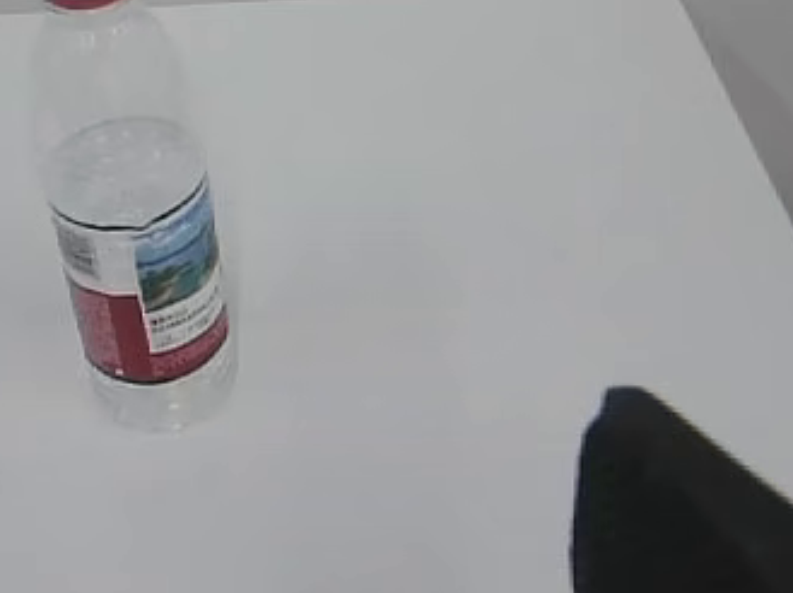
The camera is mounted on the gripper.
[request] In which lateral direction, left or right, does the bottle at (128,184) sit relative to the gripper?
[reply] left
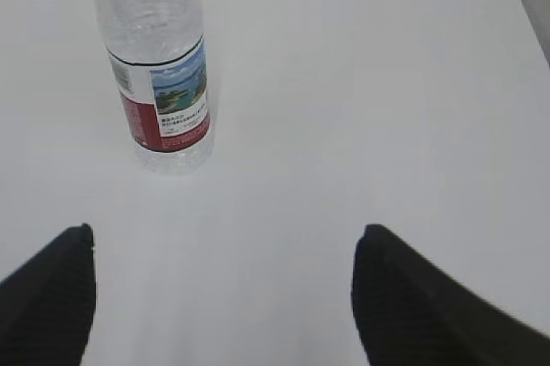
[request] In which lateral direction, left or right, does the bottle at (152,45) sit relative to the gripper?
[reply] left
